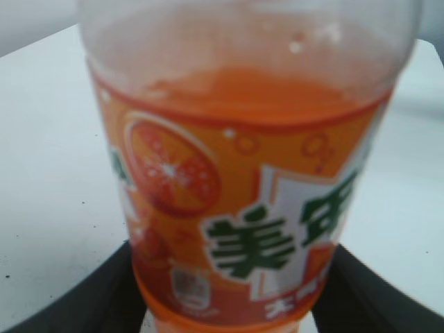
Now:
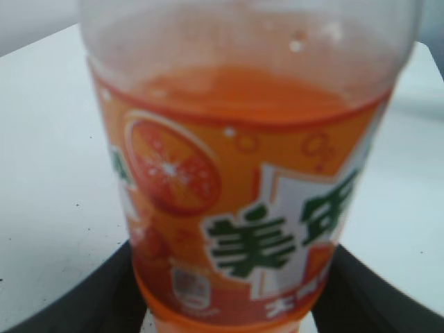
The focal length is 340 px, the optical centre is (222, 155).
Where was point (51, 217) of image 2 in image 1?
[56, 215]
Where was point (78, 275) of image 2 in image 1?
[83, 272]
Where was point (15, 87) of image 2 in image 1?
[19, 85]
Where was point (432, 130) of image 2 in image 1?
[433, 130]
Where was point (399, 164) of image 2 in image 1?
[399, 164]
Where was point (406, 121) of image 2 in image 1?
[408, 121]
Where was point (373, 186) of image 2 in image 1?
[374, 186]
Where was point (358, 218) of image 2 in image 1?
[358, 218]
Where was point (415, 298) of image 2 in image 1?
[414, 298]
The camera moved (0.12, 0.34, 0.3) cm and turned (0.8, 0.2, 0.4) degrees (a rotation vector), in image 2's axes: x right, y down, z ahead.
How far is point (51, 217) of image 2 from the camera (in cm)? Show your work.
Match in image 1: (56, 215)
Lens distortion: small
Without the rotation = (56, 215) rotated by (-0.8, -0.2, -0.4) degrees = (55, 221)
Shift in x = 55 - 51 = 4 px, too small to triangulate
Depth by eye: about 23.5 cm
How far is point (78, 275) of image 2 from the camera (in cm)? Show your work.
Match in image 1: (83, 272)
Lens distortion: small
Without the rotation = (83, 272) rotated by (-0.8, -0.2, -0.4) degrees = (82, 278)
Shift in x = 82 - 78 = 4 px, too small to triangulate
Depth by eye: about 20.3 cm
